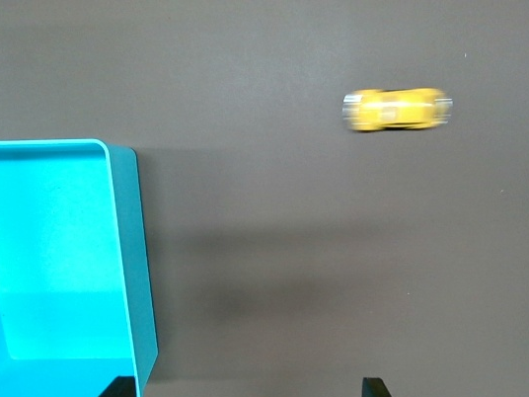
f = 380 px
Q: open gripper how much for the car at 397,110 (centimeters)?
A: Approx. 4.6 cm
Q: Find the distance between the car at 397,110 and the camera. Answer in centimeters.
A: Approx. 47.1 cm
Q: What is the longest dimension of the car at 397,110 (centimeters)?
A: Approx. 13.4 cm
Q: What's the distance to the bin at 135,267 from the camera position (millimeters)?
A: Approx. 460 mm
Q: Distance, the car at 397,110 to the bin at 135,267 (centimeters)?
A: Approx. 37.3 cm
